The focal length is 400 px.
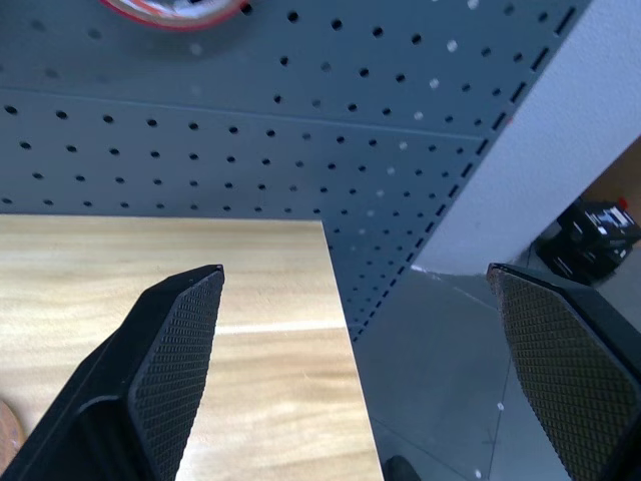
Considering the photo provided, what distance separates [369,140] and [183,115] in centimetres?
13.4

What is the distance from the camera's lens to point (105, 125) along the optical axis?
0.25 metres

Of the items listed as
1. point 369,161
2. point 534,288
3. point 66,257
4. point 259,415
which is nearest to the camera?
point 534,288

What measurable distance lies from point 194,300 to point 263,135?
215mm

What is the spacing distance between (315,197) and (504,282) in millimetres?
248

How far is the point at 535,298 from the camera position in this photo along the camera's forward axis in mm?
83

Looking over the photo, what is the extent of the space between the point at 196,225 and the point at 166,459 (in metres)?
0.24

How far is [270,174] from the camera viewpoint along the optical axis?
0.31m

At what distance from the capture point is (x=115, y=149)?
0.895 ft

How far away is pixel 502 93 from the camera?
0.28 meters

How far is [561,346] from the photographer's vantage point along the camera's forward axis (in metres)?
0.07

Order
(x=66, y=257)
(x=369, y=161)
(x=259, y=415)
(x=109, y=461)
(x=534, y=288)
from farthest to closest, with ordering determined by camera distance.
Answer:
1. (x=369, y=161)
2. (x=66, y=257)
3. (x=259, y=415)
4. (x=534, y=288)
5. (x=109, y=461)

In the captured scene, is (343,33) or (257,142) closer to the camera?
(343,33)

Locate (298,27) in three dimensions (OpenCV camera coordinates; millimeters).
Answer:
(-8, -117, 214)

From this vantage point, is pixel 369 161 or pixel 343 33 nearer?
pixel 343 33

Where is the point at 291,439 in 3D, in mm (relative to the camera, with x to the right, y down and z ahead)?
(-12, 109, 218)

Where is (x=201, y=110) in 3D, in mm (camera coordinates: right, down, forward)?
(-72, -85, 253)

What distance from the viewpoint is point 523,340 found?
8.9 centimetres

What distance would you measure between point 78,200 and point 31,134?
0.194 ft

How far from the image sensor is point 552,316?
77 millimetres

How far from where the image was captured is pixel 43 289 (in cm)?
25.0

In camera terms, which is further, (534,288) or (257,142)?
(257,142)
